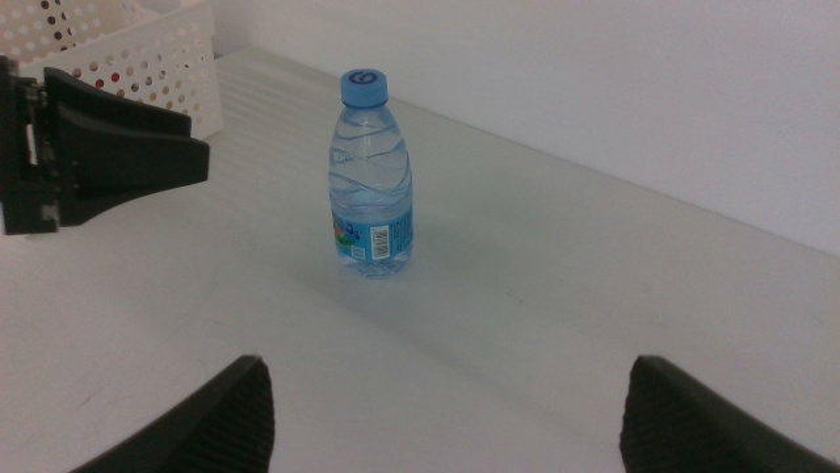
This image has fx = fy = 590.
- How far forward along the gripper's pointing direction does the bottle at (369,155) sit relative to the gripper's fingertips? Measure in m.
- 0.297 meters from the fingertips.
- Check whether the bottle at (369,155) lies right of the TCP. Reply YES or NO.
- NO
